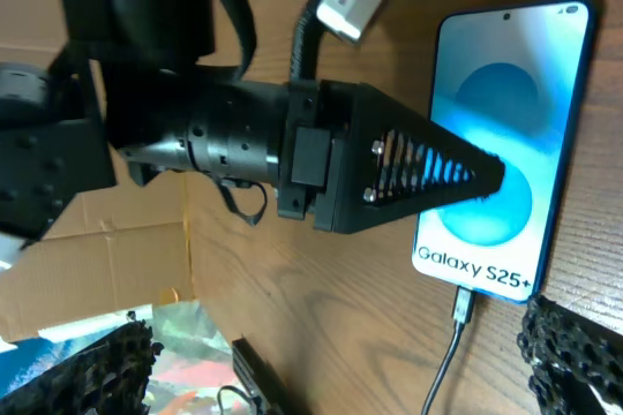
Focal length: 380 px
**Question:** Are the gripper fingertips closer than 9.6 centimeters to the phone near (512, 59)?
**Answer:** no

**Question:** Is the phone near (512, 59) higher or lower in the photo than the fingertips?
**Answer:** higher

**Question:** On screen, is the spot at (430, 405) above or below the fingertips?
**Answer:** below

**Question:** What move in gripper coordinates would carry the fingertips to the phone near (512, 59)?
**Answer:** 10.1 centimeters to the right, 6.0 centimeters up, 14.0 centimeters forward

